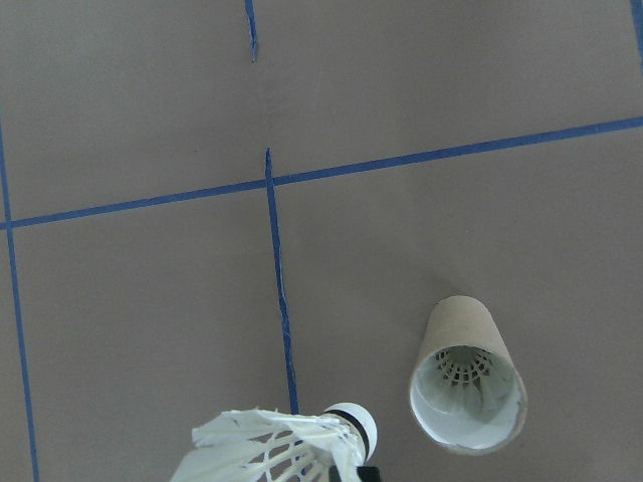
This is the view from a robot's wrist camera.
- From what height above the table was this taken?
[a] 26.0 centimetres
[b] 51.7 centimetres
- [b] 51.7 centimetres
